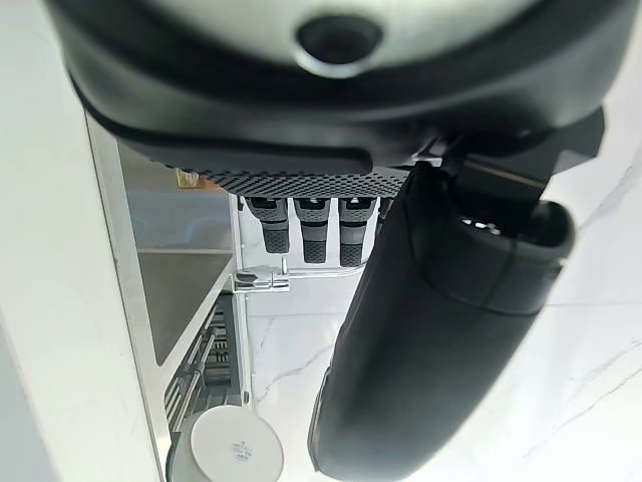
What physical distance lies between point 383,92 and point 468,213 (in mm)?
34

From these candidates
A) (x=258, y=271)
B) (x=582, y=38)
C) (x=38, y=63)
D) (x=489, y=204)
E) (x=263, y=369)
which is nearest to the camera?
(x=582, y=38)

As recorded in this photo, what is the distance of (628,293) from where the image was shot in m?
0.715

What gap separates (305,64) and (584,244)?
32.82 inches

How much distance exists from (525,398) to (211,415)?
29.75 inches

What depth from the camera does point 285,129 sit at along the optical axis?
0.061m

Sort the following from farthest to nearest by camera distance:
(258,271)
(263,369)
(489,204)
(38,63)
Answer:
(263,369), (258,271), (38,63), (489,204)

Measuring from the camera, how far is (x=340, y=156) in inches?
2.69

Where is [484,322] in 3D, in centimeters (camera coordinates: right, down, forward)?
(3.8, 1.8, 7.8)

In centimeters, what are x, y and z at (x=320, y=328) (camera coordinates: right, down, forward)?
(-4.1, 19.7, 79.3)

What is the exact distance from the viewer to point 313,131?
6.1 cm

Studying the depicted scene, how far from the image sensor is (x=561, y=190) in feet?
2.101

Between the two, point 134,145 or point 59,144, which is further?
point 59,144

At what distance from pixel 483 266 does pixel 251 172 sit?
64mm

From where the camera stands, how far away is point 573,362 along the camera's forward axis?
75.9cm

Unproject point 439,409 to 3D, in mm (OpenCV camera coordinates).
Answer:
(32, 48, 94)

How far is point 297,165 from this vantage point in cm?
7.2

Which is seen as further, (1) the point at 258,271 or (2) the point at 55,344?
(1) the point at 258,271

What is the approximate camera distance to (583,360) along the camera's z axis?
29.90 inches

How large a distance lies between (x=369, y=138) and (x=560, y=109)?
0.036 meters

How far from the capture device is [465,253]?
72mm

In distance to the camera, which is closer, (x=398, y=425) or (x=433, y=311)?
(x=433, y=311)

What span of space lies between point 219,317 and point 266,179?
53.0 centimetres
